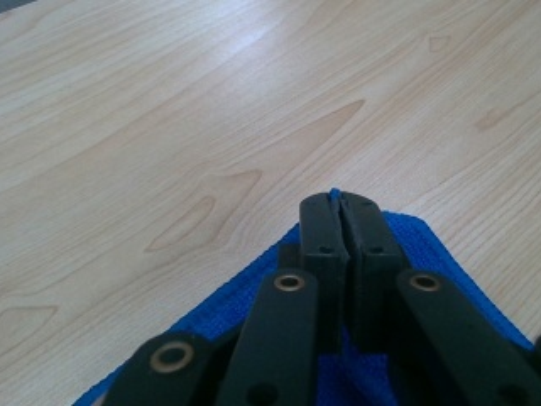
The depth at pixel 460,212 is 16.3 cm.
The camera is separated from pixel 227,232 by 16.1 cm.
The Euclidean distance from pixel 377,347 to pixel 460,212 measures 10.9 cm.
Between pixel 2,36 and pixel 306,315, the more distant from the lens is pixel 2,36.
Of pixel 377,347 and pixel 169,183, the shallower in depth is pixel 377,347.
Pixel 171,213 lies at roughly 16.5 cm from the camera.
The distance from pixel 171,213 to pixel 169,183 is 1.6 cm.
Going straight from pixel 227,232 to pixel 306,315 covers 10.0 cm.
